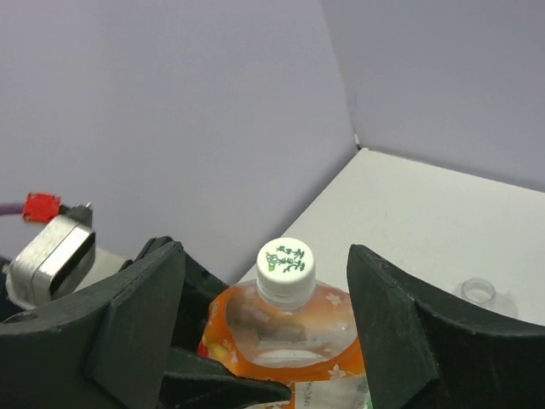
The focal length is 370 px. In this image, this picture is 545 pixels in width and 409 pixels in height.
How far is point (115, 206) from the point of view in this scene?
616 mm

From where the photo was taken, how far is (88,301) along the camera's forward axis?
8.4 centimetres

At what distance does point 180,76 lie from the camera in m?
0.626

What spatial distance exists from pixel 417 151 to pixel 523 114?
0.264m

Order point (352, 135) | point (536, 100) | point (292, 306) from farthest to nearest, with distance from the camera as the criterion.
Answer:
1. point (352, 135)
2. point (536, 100)
3. point (292, 306)

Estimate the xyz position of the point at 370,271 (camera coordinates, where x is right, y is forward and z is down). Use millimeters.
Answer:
(30, 112, 20)

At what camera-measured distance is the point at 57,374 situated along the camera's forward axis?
6.1 centimetres

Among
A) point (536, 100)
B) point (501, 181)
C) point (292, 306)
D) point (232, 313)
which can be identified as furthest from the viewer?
point (501, 181)

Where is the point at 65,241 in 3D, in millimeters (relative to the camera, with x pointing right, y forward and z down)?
(-117, 206, 21)

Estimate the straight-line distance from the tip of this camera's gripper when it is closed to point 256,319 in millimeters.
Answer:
75

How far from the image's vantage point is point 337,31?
82.4 cm

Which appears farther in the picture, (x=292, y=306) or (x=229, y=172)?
(x=229, y=172)

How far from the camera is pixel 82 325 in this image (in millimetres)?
69

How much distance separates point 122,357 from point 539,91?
76.8 cm

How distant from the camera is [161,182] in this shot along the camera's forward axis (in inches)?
26.11

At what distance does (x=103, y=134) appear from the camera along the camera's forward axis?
0.568 metres

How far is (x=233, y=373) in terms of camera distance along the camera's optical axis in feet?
0.731

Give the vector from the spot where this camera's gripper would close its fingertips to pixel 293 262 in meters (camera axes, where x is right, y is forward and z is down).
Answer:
(0.014, 0.039, 0.011)

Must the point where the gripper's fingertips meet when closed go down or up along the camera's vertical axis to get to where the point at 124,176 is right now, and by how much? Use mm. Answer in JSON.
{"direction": "up", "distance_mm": 64}

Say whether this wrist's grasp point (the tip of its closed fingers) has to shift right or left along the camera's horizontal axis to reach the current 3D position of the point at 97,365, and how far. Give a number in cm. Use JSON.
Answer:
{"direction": "left", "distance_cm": 3.2}

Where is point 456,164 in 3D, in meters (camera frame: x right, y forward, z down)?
(0.430, 0.863, -0.095)

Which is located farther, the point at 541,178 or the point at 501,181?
the point at 501,181

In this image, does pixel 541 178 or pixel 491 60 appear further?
pixel 541 178

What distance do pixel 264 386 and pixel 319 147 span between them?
77.3 cm

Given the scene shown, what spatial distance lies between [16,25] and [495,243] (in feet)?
2.775

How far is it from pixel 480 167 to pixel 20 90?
0.871 m

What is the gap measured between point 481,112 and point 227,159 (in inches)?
20.23
